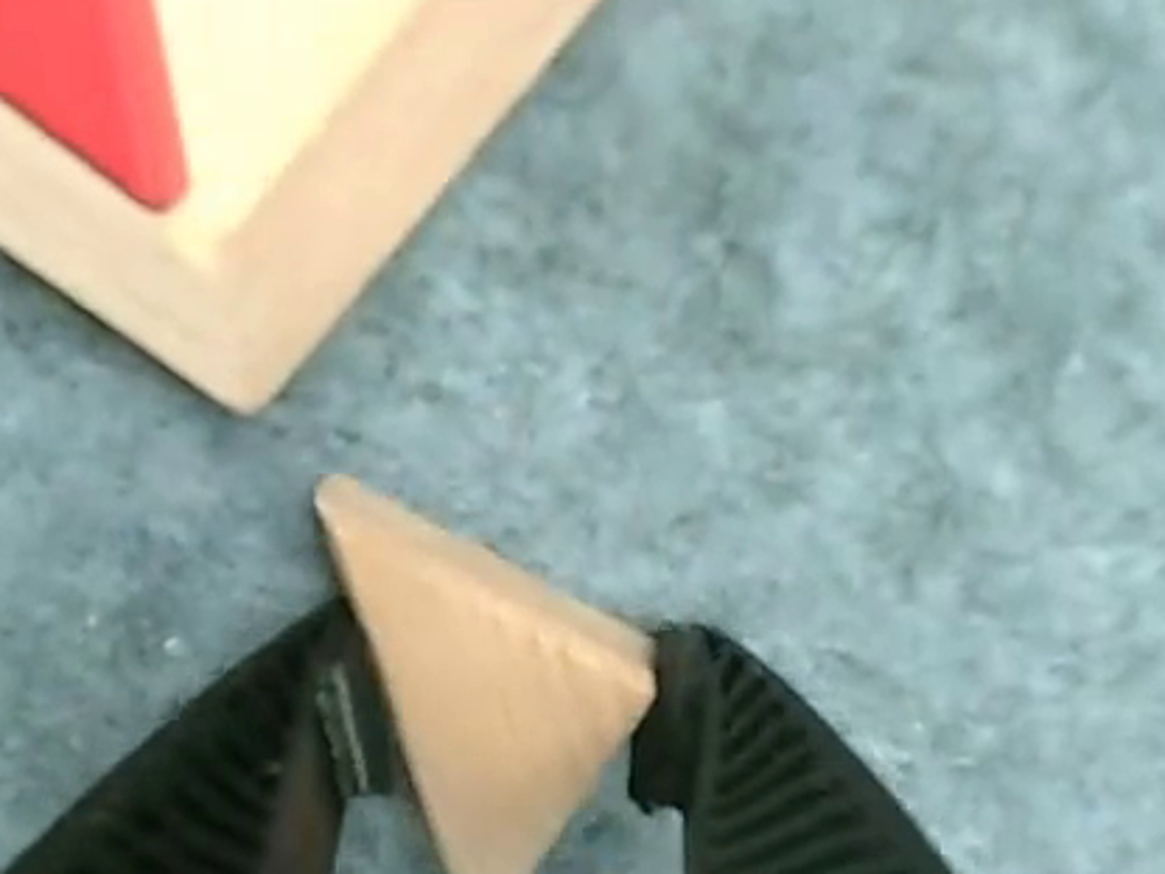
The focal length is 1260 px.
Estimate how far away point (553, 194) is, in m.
0.103
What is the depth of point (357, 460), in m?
0.112
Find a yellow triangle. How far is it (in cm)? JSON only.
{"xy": [522, 687], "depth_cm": 10.9}
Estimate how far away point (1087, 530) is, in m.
0.115
